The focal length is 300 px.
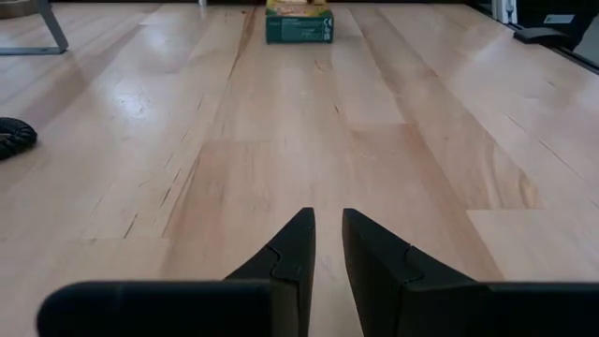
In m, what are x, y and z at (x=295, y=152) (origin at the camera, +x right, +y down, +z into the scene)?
(-0.004, -0.011, 0.183)

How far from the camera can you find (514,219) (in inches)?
5.66

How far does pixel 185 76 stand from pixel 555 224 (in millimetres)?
275

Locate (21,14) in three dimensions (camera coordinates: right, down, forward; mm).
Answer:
(-372, -208, 401)

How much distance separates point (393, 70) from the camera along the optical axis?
27.6 cm

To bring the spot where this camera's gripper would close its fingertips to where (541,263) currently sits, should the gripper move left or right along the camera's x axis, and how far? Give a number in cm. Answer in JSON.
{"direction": "right", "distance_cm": 9.0}

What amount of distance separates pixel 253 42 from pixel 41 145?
219 millimetres

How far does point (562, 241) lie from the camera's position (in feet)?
0.44

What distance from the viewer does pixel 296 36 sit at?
0.33 m

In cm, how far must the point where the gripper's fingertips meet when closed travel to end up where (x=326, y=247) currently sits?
2.6

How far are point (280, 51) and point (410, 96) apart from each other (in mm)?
146

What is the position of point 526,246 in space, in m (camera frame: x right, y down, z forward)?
(0.099, 0.033, 0.132)

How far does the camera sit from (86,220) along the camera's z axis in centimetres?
14.1

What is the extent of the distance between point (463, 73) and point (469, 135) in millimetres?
107

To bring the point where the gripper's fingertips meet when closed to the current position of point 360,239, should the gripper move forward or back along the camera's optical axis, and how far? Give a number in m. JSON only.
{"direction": "back", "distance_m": 0.030}

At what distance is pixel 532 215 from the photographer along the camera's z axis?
0.477ft

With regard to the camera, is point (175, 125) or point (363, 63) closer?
point (175, 125)

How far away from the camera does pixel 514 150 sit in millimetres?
186

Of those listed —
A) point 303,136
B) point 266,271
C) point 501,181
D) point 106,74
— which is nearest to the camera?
point 266,271

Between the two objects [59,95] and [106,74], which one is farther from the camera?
[106,74]

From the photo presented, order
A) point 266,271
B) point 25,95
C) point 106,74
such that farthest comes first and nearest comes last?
point 106,74 → point 25,95 → point 266,271

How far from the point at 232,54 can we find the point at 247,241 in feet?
0.75

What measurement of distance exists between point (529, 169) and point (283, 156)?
14.2 centimetres

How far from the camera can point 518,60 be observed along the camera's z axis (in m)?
0.30

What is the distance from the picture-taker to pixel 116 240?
0.13m

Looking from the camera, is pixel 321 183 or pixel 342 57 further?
pixel 342 57

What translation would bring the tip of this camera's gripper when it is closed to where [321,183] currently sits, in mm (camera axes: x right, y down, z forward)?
(0, -12, 52)
